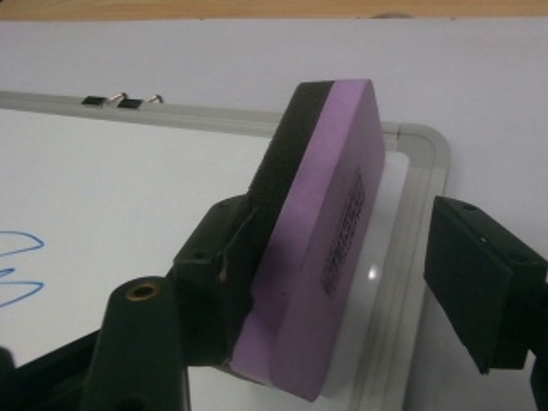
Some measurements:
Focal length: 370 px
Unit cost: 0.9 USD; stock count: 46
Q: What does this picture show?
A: A purple and black eraser stands between the dark jaws of a gripper over a whiteboard with a grey frame and some blue marker lines.
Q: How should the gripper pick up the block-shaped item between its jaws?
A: Close the jaws gently on its two broad sides and lift it straight up.
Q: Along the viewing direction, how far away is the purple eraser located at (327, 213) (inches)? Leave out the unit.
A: 3
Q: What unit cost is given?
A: The unit cost is 0.9 USD.
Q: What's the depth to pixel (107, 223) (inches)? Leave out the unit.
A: 8
